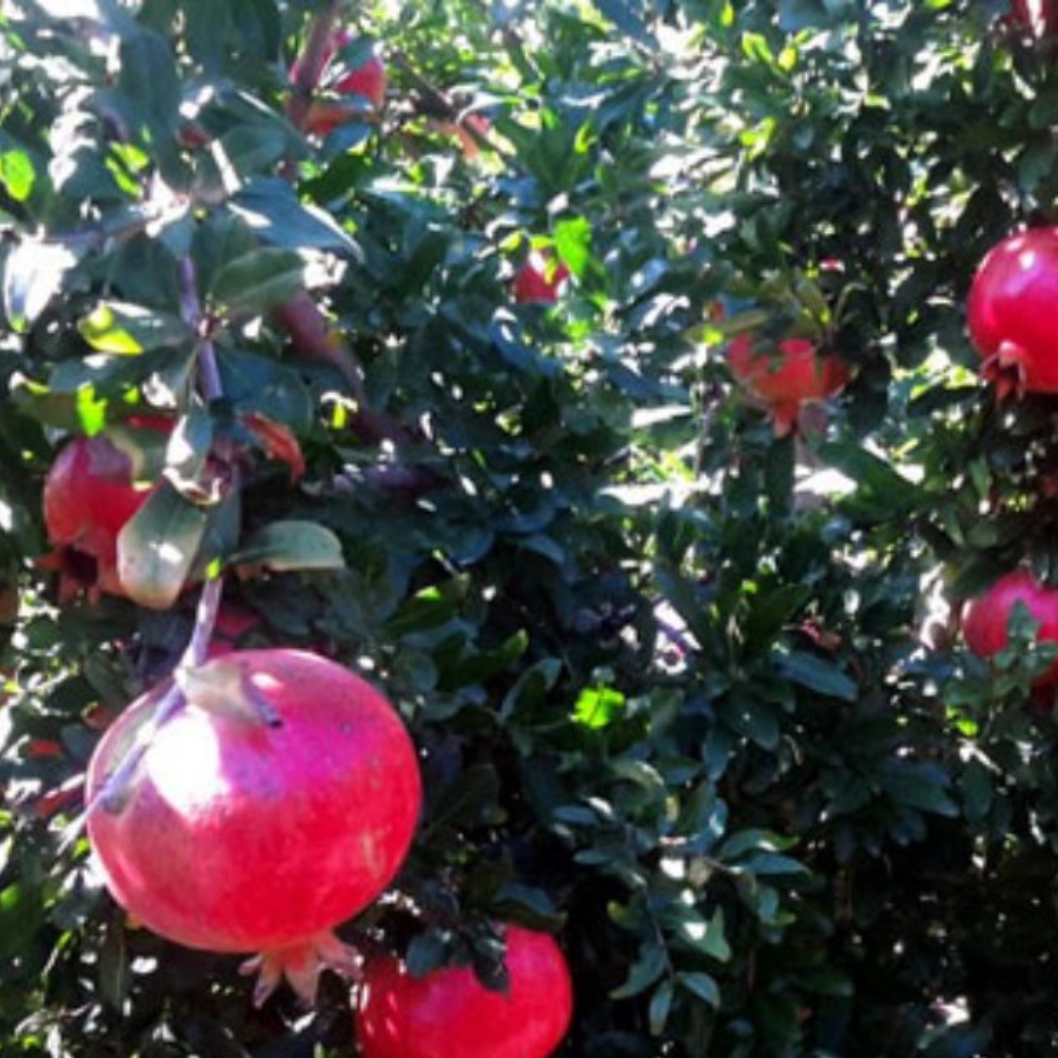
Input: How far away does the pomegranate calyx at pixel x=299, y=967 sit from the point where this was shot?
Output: roughly 831 mm
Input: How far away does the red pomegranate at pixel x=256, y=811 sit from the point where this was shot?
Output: roughly 767 mm
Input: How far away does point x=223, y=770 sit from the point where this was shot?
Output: roughly 769 mm
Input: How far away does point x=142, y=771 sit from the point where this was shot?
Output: roughly 779 mm
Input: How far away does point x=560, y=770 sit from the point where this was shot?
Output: roughly 1068 mm
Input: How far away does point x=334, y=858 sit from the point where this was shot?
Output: roughly 779 mm
